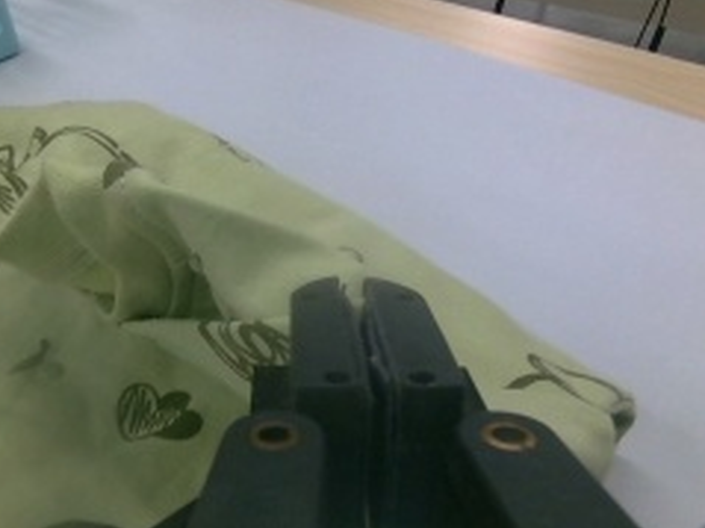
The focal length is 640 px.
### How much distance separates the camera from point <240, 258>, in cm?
11.5cm.

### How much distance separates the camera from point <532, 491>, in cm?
6.0cm.

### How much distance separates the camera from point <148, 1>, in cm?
47.6cm.

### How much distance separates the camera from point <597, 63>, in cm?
42.7cm.

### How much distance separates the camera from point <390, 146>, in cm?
32.7cm.

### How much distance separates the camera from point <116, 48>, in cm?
41.9cm.

